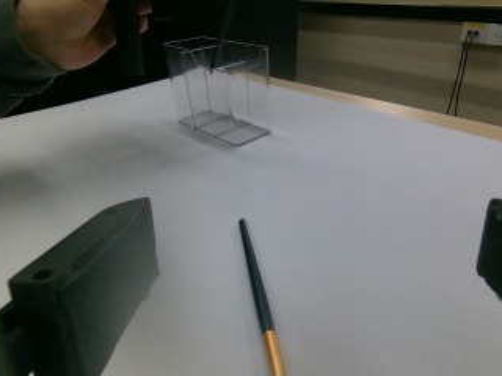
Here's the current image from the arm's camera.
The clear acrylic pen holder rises 10 centimeters from the tabletop.
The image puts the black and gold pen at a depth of 20 centimeters.
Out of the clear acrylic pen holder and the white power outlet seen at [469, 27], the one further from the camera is the white power outlet.
